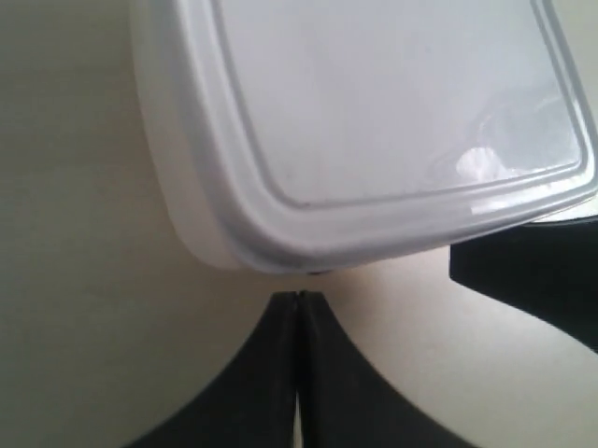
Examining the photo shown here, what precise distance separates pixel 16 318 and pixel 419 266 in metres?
0.164

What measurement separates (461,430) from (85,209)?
18.3 centimetres

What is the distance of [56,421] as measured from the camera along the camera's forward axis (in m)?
0.136

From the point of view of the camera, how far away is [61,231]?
149 mm

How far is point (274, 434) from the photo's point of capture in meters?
0.060

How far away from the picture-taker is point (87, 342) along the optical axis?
0.475ft

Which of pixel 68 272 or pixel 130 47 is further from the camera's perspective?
pixel 130 47

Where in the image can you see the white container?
[374,112]

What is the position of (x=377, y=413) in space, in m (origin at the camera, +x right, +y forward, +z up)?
(0.012, 0.067, -0.030)

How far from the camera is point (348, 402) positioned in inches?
2.76

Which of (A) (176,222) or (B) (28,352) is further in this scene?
(A) (176,222)

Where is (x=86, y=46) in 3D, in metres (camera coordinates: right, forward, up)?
(-0.077, 0.169, 0.057)

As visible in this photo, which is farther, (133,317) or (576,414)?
(576,414)

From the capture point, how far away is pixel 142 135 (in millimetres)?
170

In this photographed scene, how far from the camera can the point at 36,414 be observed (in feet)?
0.439

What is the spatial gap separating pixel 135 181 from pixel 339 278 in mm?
91

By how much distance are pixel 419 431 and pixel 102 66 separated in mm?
160

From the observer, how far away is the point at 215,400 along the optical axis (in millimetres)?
69
